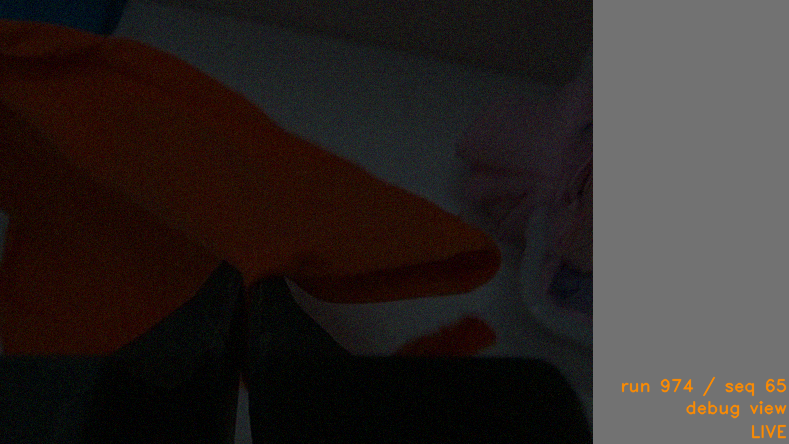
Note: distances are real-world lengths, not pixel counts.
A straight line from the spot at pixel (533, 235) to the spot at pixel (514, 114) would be 11.1 cm long.
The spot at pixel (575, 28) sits 46.4 cm from the camera.
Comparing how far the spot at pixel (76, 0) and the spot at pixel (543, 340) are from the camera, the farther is the spot at pixel (76, 0).
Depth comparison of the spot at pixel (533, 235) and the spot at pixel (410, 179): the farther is the spot at pixel (410, 179).
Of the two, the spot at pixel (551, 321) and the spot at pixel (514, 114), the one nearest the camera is the spot at pixel (551, 321).
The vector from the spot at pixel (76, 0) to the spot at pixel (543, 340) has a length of 71.7 cm.
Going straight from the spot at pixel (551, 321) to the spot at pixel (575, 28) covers 26.4 cm.
